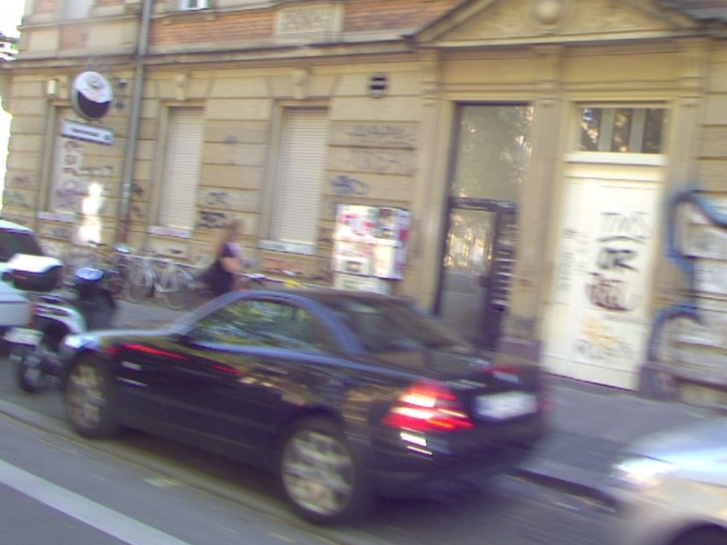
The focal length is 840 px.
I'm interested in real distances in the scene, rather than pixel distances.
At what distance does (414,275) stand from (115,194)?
24.7 ft

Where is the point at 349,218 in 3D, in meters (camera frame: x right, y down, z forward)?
(-0.20, -0.80, 13.04)

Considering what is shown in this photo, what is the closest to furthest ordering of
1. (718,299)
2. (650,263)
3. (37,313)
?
1. (37,313)
2. (718,299)
3. (650,263)

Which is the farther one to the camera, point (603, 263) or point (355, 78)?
point (355, 78)

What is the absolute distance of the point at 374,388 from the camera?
15.7ft

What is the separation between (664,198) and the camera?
1021 centimetres

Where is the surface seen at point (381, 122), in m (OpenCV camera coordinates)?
(0.30, -2.26, 13.24)

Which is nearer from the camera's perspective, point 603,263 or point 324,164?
point 603,263

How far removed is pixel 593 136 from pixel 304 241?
524cm

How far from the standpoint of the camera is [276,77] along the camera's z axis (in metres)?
14.8

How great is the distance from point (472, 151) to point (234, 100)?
4.79 meters

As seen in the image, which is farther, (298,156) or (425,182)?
(298,156)

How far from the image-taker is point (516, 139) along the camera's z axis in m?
14.1

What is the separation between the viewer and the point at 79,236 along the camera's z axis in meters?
18.0

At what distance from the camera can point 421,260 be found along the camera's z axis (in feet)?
41.1

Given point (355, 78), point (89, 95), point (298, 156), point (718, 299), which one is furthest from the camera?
point (89, 95)

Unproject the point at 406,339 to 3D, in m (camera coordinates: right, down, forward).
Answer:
(0.30, 0.43, 5.60)

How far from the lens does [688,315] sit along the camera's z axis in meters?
9.85

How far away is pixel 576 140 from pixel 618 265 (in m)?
1.79

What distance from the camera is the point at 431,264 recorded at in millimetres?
12500

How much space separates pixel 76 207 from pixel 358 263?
8.36 m

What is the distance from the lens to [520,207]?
11533 millimetres

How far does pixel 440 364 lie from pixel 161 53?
13.5m
